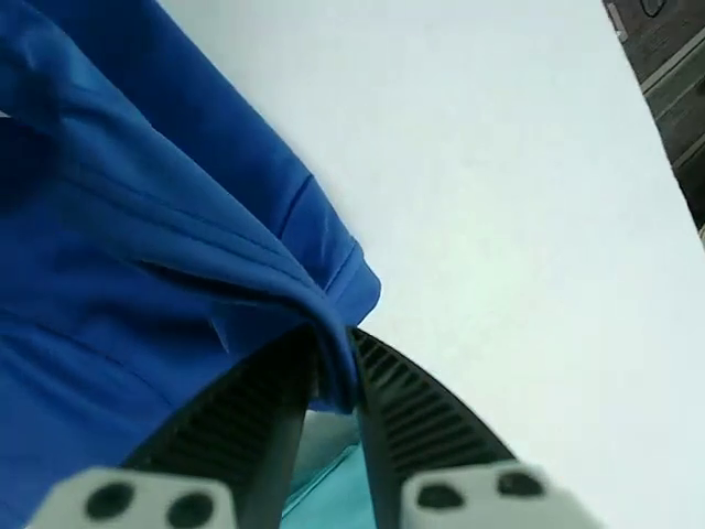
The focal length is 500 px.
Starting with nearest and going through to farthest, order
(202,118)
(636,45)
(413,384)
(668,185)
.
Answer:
(413,384) < (202,118) < (668,185) < (636,45)

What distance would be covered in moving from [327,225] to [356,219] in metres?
0.027

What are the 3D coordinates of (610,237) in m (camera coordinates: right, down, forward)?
(0.162, -0.018, 0.327)

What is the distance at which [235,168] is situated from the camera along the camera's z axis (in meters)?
0.222

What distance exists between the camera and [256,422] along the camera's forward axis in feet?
0.312

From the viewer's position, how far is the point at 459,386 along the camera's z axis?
0.297 metres

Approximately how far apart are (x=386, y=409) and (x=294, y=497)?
0.167 metres

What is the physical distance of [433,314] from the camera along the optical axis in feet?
0.935

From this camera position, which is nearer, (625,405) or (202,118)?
(202,118)

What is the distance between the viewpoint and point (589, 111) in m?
0.309

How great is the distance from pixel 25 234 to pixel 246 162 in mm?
91

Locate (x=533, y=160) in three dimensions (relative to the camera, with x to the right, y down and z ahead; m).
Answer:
(0.102, -0.063, 0.298)

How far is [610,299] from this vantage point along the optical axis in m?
0.333

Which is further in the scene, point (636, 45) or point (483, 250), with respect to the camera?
point (636, 45)

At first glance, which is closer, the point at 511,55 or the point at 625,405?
the point at 511,55

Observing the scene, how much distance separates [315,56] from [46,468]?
220 mm

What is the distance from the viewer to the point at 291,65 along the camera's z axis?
24.1 cm

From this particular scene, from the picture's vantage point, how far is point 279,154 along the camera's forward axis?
228 mm

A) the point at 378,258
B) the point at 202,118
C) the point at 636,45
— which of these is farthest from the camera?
the point at 636,45

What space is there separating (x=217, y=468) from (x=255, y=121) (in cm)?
17.4

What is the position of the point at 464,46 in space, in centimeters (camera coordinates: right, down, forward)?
(5.5, -12.0, 27.3)

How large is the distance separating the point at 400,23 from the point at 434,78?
0.108ft

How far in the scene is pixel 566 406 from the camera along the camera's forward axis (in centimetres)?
33.0
